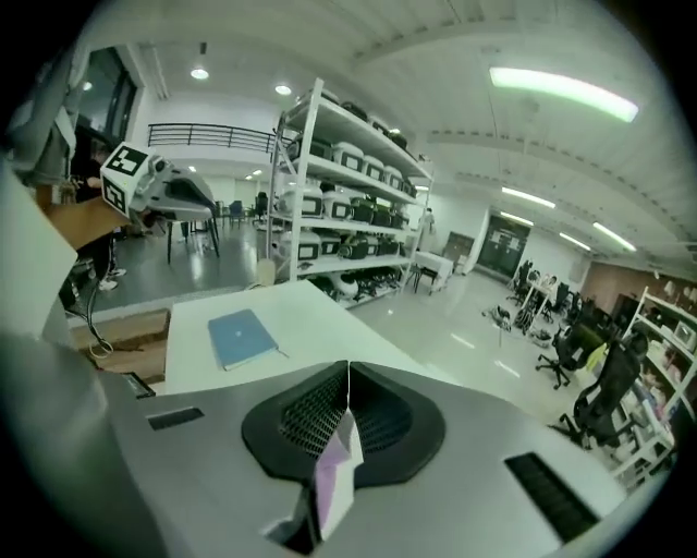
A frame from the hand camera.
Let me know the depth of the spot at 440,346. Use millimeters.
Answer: Roughly 1712 millimeters.
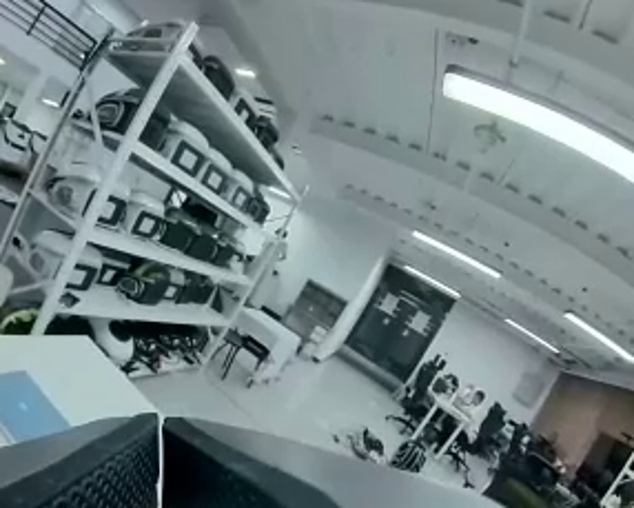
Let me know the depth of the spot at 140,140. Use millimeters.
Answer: Roughly 1321 millimeters.
